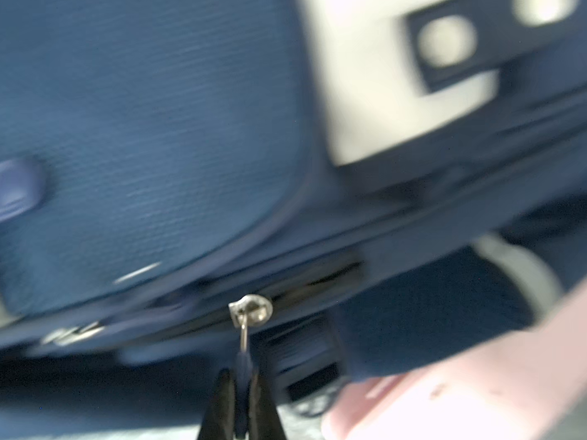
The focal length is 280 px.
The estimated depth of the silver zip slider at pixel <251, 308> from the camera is 97 mm.
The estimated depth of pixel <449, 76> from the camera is 103 mm.
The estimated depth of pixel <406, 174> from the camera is 102 mm.
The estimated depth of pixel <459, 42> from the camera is 103 mm.
